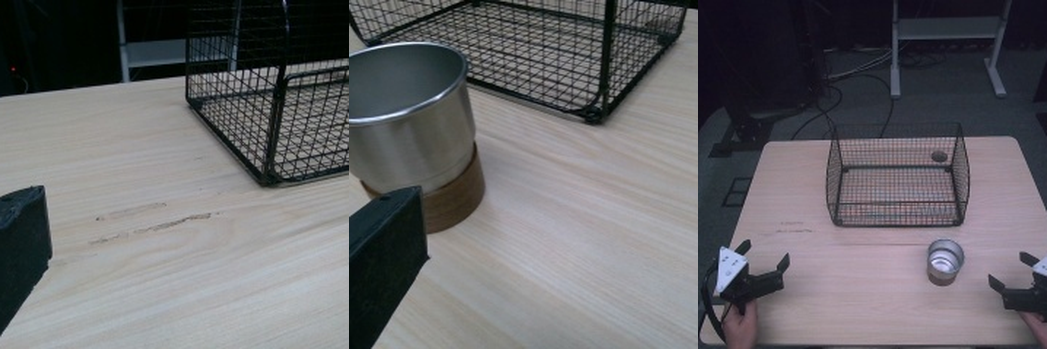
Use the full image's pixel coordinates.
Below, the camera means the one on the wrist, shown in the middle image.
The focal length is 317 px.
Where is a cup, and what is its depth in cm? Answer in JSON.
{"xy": [401, 122], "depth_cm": 13.0}
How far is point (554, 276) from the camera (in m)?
0.16
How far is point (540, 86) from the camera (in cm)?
30.0
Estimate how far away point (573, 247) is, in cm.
17.6
